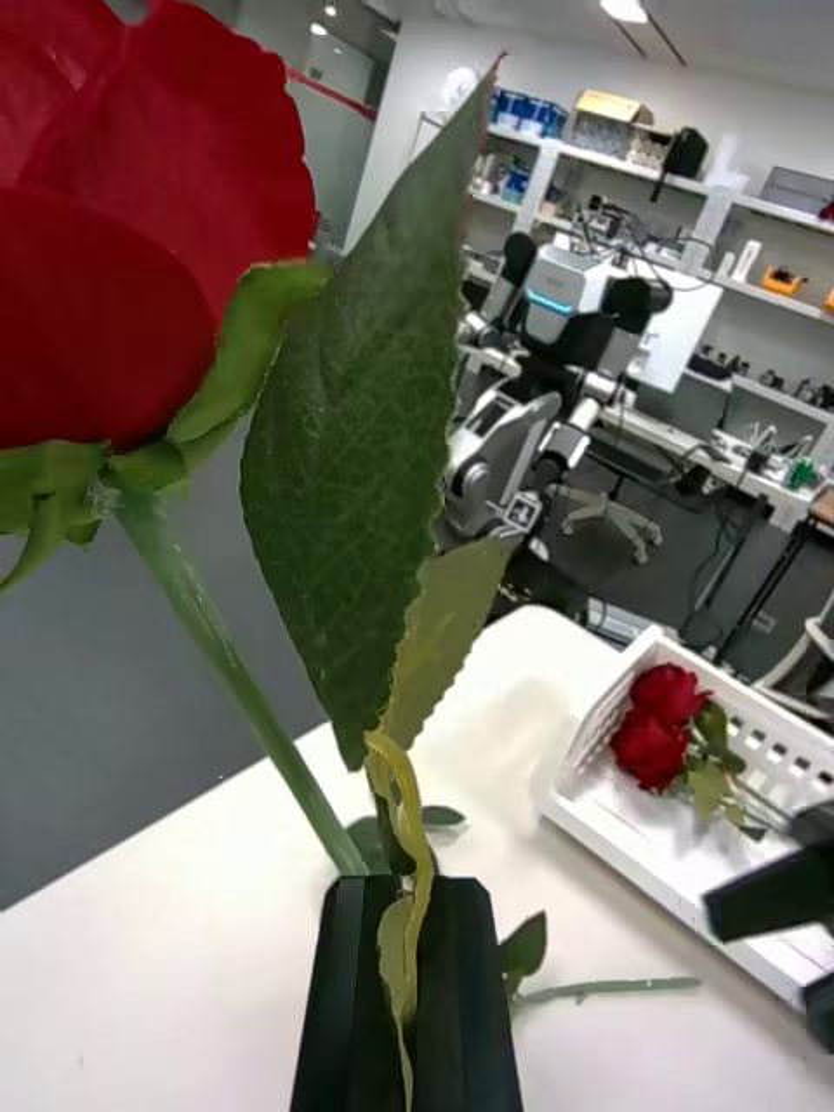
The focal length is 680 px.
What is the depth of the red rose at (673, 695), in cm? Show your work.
Physical size ≈ 6.9 cm
Endpoints: (642, 674), (698, 712)
Size in the image = √((698 − 642)² + (712 − 674)²) = 68 px
Depth = focal length × physical size ÷ size in the image = 680 × 6.9 ÷ 68 = 69.0 cm
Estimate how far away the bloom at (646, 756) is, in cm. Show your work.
Physical size ≈ 6.1 cm
Endpoints: (637, 777), (661, 723)
Size in the image = √((661 − 637)² + (777 − 723)²) = 59 px
Depth = focal length × physical size ÷ size in the image = 680 × 6.1 ÷ 59 = 70.3 cm
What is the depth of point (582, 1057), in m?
0.457
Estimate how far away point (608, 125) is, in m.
5.076
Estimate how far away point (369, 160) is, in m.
5.995
